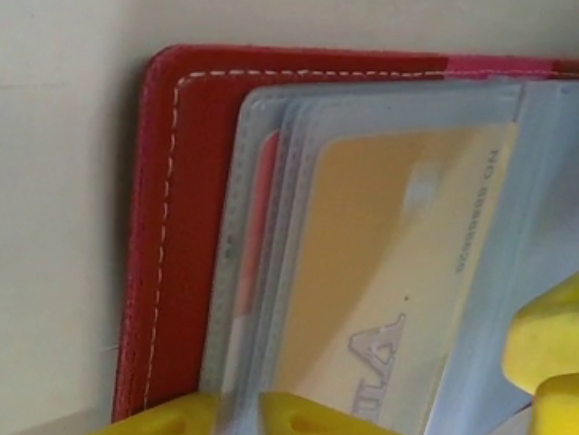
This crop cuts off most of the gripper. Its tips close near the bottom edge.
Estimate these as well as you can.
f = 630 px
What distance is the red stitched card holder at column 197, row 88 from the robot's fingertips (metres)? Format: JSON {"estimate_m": 0.05}
